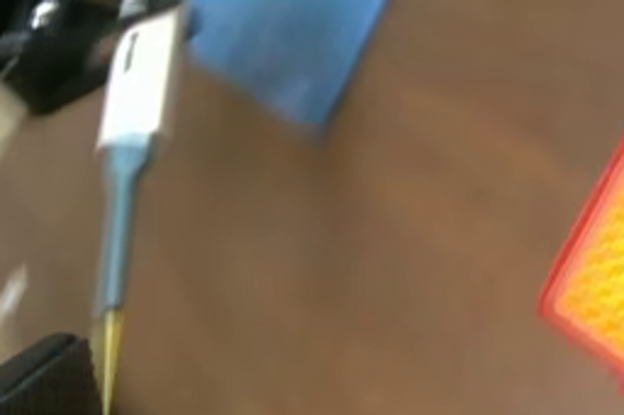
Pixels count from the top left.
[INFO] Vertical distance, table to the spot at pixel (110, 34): 16.5 cm
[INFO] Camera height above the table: 33.4 cm
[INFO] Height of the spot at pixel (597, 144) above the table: 0.0 cm
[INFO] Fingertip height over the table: 25.6 cm
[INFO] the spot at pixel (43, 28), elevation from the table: 19.5 cm
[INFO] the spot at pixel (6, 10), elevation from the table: 20.8 cm
